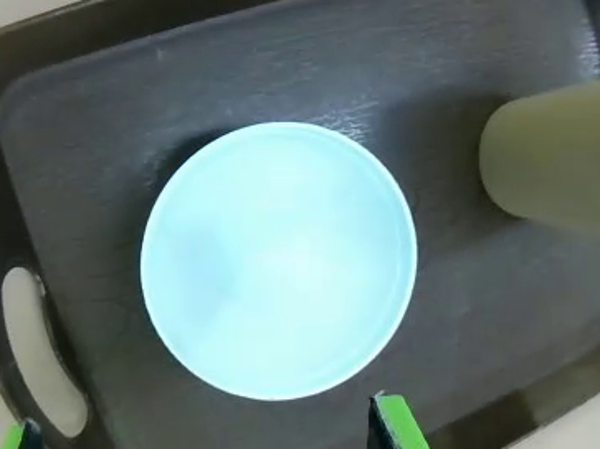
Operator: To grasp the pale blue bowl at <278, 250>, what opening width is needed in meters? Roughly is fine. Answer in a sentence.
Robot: A gripper closing on the pale blue bowl at <278, 250> needs an opening of about 0.12 meters.
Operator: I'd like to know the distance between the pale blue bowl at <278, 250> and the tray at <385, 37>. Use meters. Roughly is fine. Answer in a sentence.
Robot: The distance separating the pale blue bowl at <278, 250> and the tray at <385, 37> is roughly 0.12 meters.
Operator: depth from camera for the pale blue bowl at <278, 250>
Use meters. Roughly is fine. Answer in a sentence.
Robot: Seen from the camera, the pale blue bowl at <278, 250> lies at a depth of 0.27 meters.
